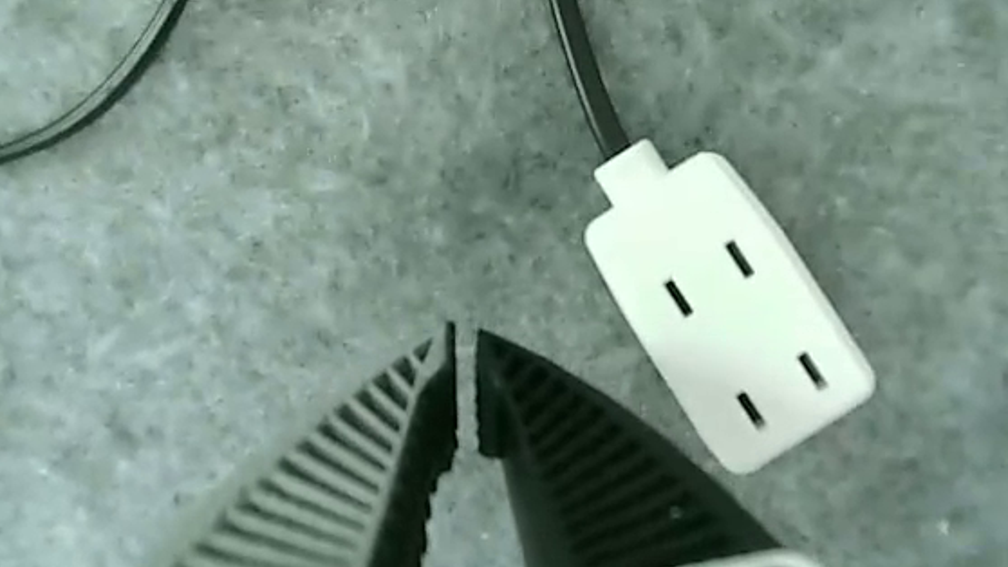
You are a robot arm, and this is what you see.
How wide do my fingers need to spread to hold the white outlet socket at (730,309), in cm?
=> 2.6cm.
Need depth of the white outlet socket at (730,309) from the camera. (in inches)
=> 4.8in.
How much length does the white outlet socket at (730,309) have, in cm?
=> 5.1cm.
